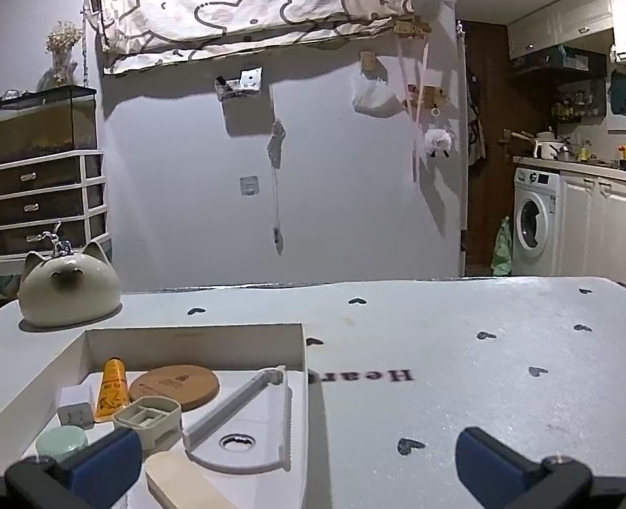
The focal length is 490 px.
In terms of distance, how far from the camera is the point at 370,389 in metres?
0.491

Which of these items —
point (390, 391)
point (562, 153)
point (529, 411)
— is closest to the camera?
point (529, 411)

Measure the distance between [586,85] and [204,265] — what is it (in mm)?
2933

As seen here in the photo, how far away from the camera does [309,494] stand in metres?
0.332

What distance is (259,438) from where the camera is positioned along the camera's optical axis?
0.395m

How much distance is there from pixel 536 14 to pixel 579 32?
56.9cm

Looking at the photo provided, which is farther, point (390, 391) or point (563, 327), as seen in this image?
point (563, 327)

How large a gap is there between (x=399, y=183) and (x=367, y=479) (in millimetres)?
1217

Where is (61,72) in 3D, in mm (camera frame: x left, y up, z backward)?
(763, 582, -1286)

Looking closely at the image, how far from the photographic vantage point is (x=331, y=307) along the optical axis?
0.744 metres

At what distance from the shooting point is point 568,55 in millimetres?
2646

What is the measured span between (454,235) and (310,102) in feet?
2.011

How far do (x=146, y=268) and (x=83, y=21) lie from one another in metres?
0.854

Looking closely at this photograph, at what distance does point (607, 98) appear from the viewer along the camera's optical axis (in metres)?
2.697

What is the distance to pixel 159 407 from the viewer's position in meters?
0.429

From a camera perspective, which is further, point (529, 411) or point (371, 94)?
point (371, 94)

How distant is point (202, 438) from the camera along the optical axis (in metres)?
0.389

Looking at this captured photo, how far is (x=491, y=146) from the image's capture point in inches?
134.01

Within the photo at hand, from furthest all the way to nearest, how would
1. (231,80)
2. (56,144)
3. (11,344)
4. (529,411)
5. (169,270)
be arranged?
(169,270), (231,80), (56,144), (11,344), (529,411)

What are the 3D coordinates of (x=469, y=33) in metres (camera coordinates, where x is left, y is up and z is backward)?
(-1.174, 1.696, -3.286)

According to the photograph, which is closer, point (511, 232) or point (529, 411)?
point (529, 411)

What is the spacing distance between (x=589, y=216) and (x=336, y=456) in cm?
251.8

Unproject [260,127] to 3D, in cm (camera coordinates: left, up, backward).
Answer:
(15.7, 38.8, -143.5)
